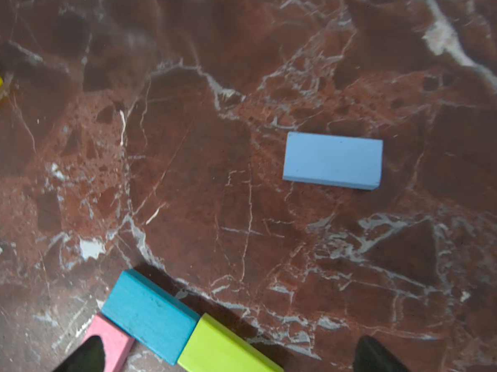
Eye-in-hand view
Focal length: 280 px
| required vertical fingertip shift to the lime block located at <229, 366>, wrist frame | down: 8.0 cm |
| pre-approach fingertip alignment for the light blue block located at <333, 160> | right: 6.8 cm; up: 2.0 cm |
